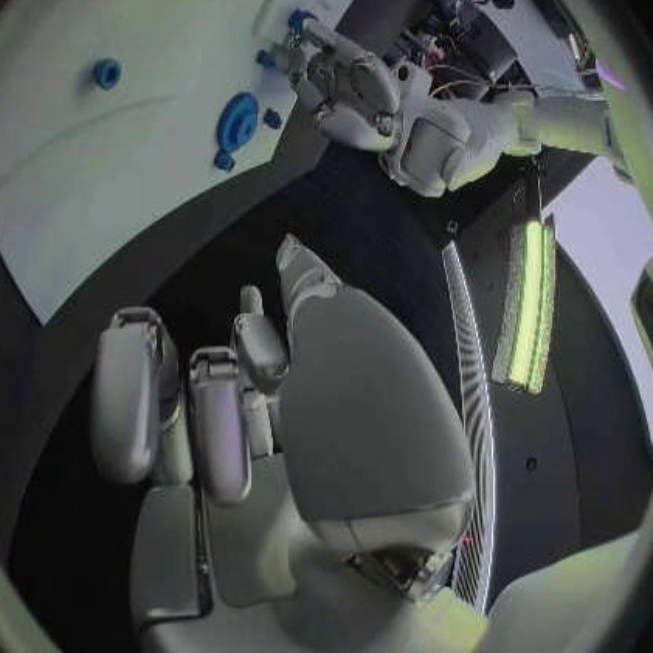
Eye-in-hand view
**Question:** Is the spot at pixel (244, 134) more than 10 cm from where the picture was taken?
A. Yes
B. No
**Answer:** A

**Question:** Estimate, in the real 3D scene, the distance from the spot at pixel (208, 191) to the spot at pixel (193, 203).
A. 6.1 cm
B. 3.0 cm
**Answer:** B

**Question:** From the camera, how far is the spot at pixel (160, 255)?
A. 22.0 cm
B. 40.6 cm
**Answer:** A

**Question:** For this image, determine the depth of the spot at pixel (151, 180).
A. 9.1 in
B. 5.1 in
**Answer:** B

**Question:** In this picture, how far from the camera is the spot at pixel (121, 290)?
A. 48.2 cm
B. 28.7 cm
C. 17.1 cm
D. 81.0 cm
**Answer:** C

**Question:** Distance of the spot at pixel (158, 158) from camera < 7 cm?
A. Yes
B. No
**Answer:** B

